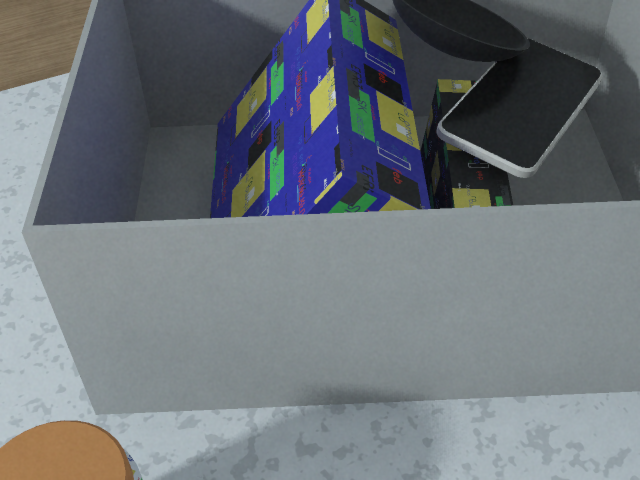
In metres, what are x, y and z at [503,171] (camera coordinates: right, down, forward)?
(0.119, -0.045, 0.538)

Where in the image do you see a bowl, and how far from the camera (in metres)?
(465, 23), 0.628 metres

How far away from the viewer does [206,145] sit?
0.723 m

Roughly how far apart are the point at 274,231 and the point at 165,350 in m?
0.120

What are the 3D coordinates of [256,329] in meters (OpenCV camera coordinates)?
(-0.037, 0.052, 0.480)

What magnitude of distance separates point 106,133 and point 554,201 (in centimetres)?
35.0

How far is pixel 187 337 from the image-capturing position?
484mm

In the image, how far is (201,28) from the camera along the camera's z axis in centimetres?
67.1

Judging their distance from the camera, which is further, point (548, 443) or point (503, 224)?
point (548, 443)

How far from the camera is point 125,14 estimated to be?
658 mm

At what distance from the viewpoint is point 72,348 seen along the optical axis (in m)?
0.487

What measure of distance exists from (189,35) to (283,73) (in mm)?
127

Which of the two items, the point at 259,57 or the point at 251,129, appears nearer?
the point at 251,129

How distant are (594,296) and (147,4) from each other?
1.342 ft

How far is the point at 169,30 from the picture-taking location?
2.204ft

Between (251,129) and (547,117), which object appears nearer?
(547,117)

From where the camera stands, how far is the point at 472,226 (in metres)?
0.425

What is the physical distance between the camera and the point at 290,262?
440mm
